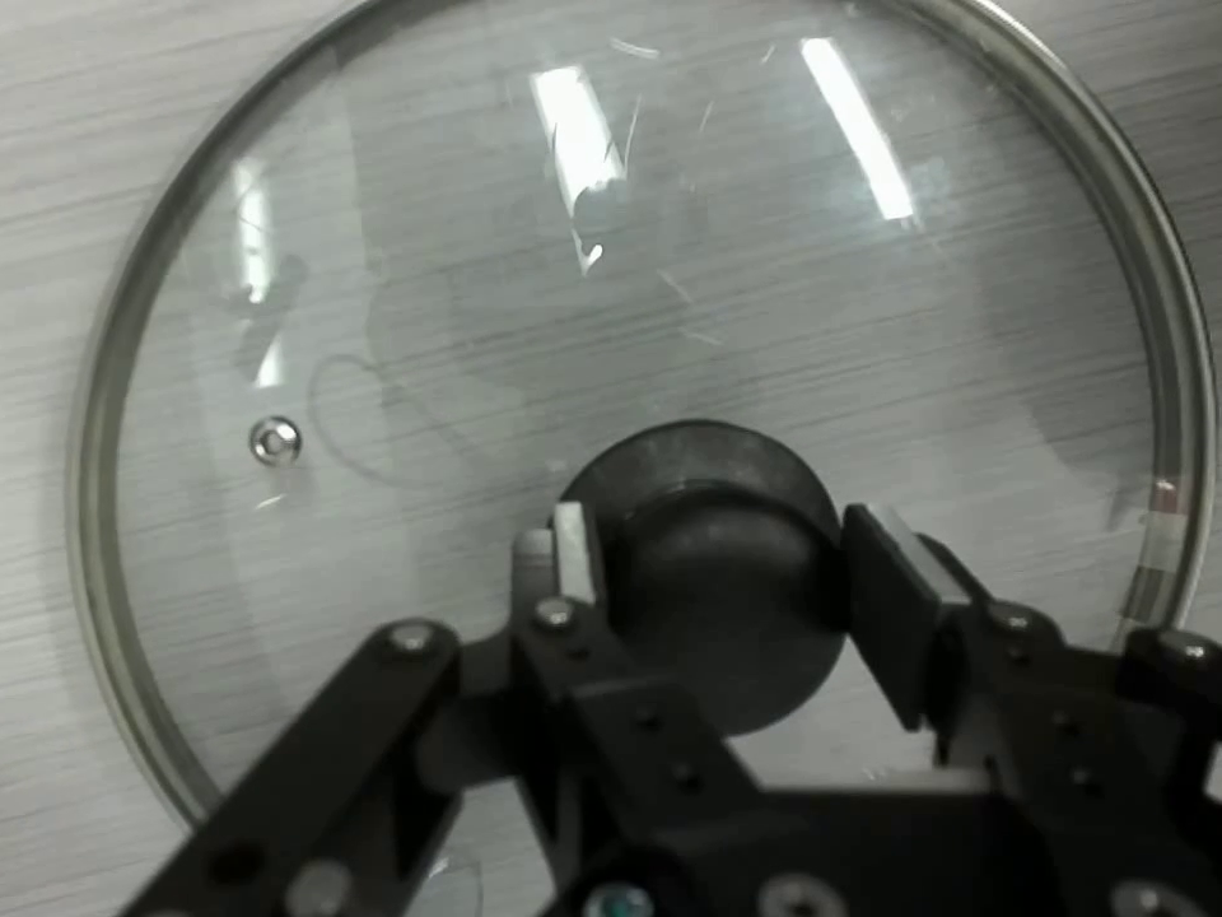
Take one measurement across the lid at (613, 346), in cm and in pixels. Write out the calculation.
True size ≈ 24.2 cm
Edges: (75, 450), (1175, 238)
Apparent size = √((1175 - 75)² + (450 - 238)²) = 1120 px
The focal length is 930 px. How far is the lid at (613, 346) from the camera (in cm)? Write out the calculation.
Distance = focal length · true size / apparent size = 930 · 24.2 / 1120 = 20.1 cm
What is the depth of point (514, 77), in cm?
20.0
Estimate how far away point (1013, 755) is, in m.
0.094
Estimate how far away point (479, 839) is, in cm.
24.8
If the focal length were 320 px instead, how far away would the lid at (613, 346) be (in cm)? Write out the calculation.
Distance = focal length · true size / apparent size = 320 · 24.2 / 1120 = 6.9 cm
